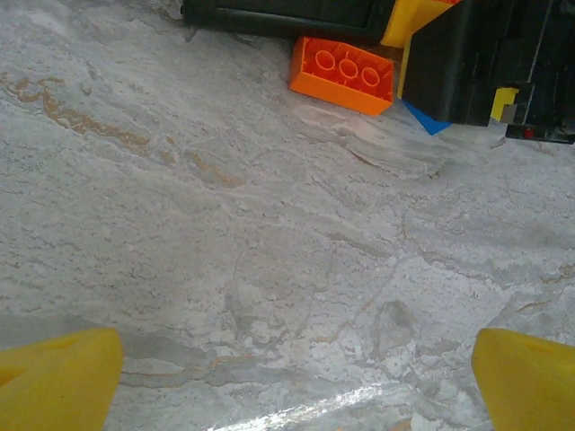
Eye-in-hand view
With x increasing rightward in the image, would sorting the list [the smaller blue plastic brick at pixel (432, 129), the orange-red rectangular plastic brick at pixel (340, 74)] by ascending x leave it unchanged?
Answer: no
Loading items starting from the right side of the image, is the smaller blue plastic brick at pixel (432, 129) loaded before or after the orange-red rectangular plastic brick at pixel (340, 74)?
Answer: before
